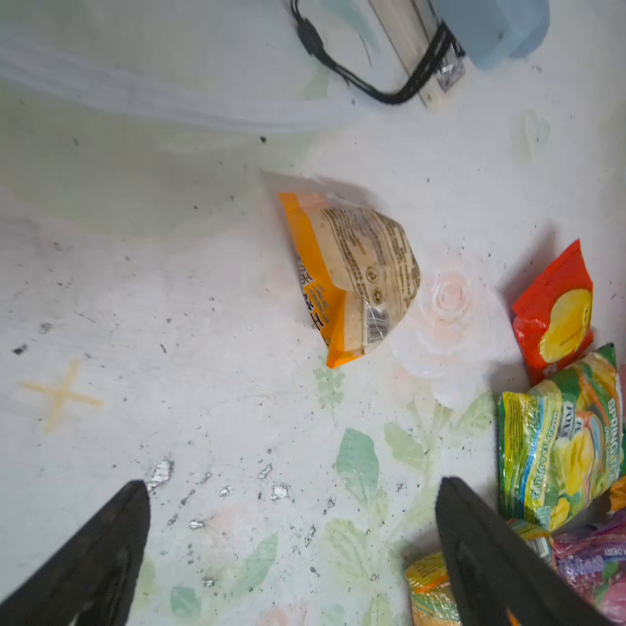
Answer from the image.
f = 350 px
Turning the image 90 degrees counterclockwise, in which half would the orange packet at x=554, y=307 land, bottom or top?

top

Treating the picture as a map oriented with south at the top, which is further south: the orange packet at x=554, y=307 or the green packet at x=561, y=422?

the orange packet

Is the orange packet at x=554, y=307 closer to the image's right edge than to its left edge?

yes

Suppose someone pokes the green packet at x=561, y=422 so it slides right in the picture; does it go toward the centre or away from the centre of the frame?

away from the centre

